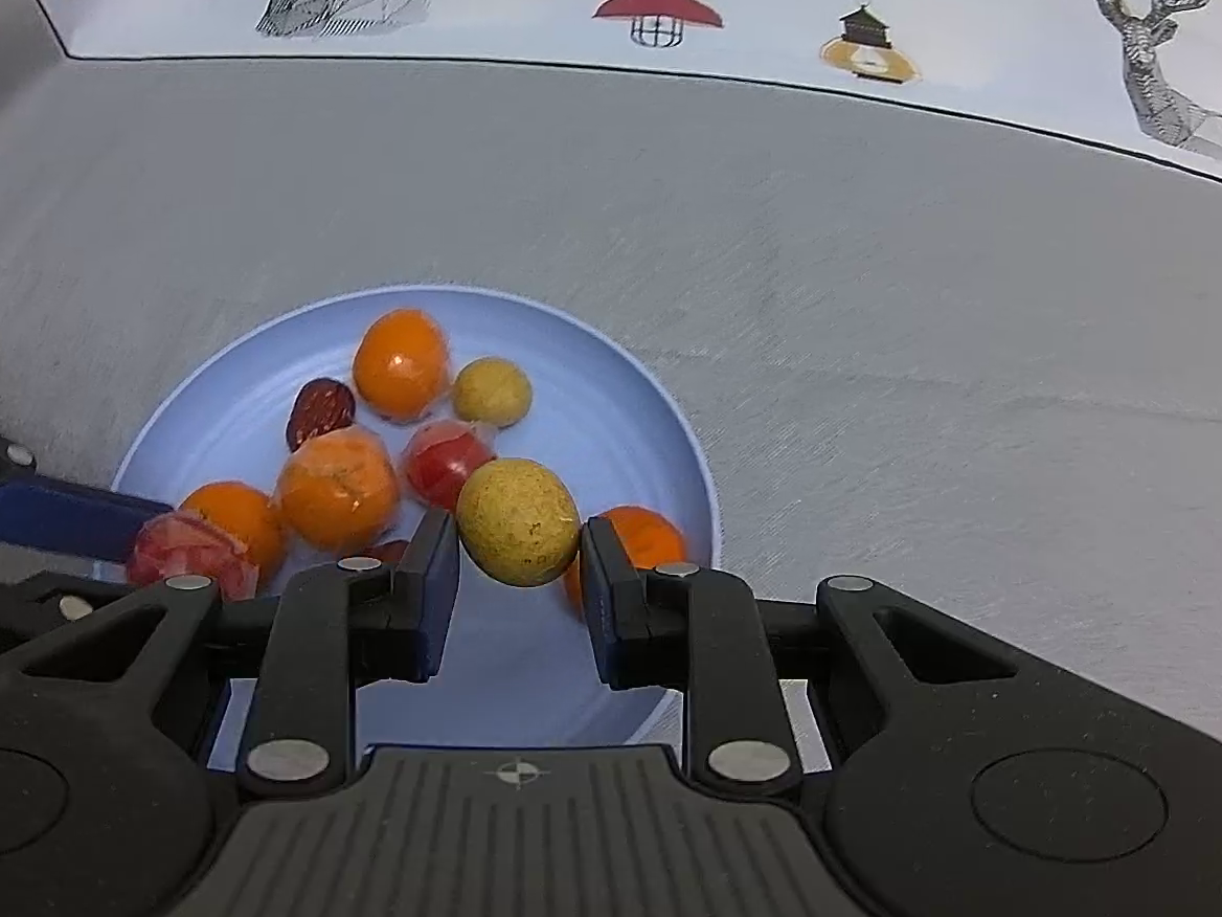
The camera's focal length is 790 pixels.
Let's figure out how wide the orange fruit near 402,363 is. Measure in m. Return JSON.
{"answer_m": 0.037}
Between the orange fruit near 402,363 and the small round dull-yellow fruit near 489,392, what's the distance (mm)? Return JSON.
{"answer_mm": 32}
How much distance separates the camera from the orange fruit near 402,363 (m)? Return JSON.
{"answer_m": 0.269}
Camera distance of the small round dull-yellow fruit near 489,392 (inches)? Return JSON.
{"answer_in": 10.7}
